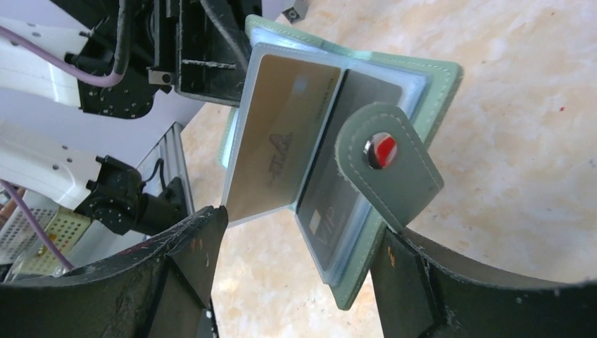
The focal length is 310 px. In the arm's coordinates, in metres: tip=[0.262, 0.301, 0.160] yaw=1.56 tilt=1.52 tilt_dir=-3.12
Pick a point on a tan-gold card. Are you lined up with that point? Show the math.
Tan-gold card: at (291, 84)
Going straight down, the gripper lands at: (307, 223)
Error right in the picture ≈ 0.031 m (measured parallel to the ground, though from here the point appears left of the landing spot)
Error up in the picture ≈ 0.034 m
Picture right, in the arm's axes = (cos(yaw), sin(yaw)) = (cos(1.56), sin(1.56)) = (0.011, 1.000)
Picture up, in the arm's axes = (-sin(yaw), cos(yaw)) = (-1.000, 0.011)
Move = error right × picture right + error up × picture up = 0.031 × (0.011, 1.000) + 0.034 × (-1.000, 0.011) = (-0.034, 0.031) m
Target = tip + move = (0.262, 0.301) + (-0.034, 0.031) = (0.228, 0.332) m
Length of the move = √((-0.034)² + 0.031²) = 0.046 m
Lined up (within 0.02 m)? 0.046 ≥ 0.02, so no
